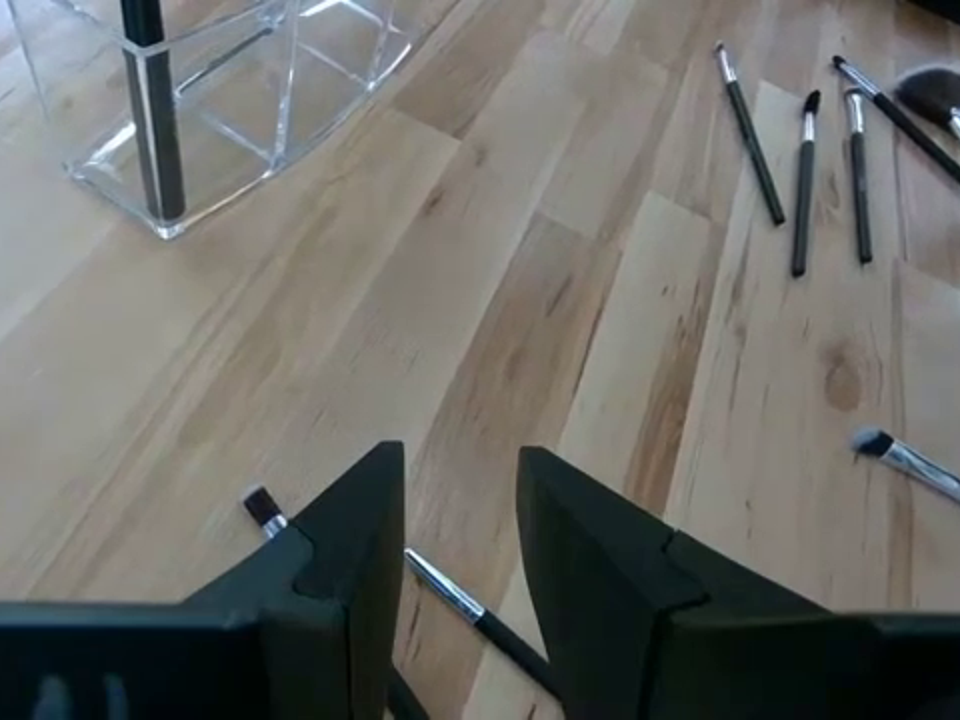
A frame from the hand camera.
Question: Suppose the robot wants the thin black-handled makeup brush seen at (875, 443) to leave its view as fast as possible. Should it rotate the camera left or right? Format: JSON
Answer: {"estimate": "left"}

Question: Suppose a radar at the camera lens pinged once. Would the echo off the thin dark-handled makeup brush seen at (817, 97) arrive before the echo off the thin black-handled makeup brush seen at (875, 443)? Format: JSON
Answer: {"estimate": "no"}

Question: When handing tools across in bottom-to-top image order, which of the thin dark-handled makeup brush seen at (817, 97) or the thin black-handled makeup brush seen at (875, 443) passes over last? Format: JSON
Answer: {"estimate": "the thin dark-handled makeup brush"}

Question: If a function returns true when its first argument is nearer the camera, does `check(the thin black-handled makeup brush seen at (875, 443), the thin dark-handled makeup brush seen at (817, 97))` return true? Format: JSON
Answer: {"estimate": "yes"}

